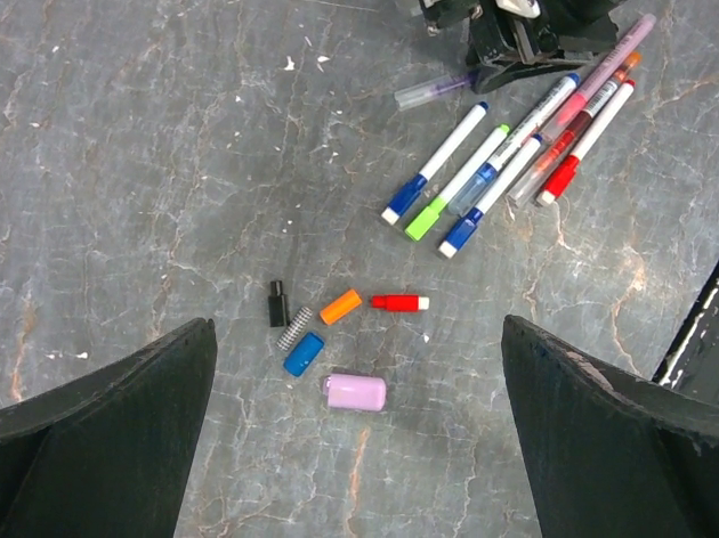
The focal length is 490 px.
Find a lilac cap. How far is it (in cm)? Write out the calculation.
Position in the image: (356, 392)
Edge pixels: (323, 389), (385, 395)
Apparent span = sqrt((385 - 323)^2 + (395 - 389)^2) = 62 px
True span: about 4.4 cm
Distance = focal length * true span / apparent span = 490 * 4.4 / 62 = 34.8 cm
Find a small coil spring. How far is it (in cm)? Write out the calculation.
Position in the image: (296, 327)
Edge pixels: (281, 348), (309, 309)
Apparent span = sqrt((309 - 281)^2 + (348 - 309)^2) = 48 px
True span: about 3.4 cm
Distance = focal length * true span / apparent span = 490 * 3.4 / 48 = 34.7 cm
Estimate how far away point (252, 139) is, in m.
0.367
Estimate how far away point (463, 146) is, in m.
0.365
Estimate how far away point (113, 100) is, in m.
0.369
